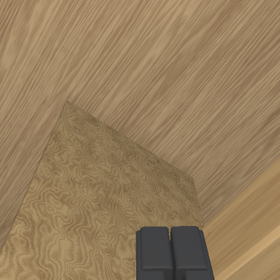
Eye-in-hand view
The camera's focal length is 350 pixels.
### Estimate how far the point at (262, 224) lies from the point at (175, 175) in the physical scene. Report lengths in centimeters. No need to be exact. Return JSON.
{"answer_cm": 107}

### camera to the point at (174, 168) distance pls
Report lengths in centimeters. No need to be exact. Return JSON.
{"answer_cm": 122}

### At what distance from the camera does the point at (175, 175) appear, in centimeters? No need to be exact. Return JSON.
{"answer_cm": 118}

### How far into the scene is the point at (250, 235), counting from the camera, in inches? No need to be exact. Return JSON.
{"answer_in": 5}

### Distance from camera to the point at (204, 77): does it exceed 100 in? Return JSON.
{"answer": false}

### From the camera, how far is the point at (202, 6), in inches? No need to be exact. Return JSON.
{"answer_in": 38}

